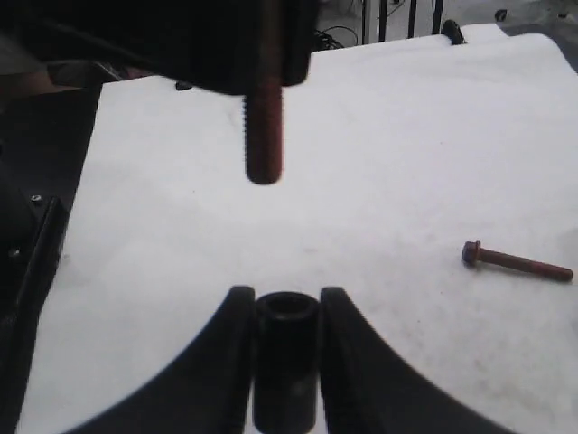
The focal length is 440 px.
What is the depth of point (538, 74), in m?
0.557
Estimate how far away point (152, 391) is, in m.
0.069
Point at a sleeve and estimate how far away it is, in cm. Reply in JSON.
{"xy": [285, 356], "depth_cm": 10.3}
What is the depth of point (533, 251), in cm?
34.8
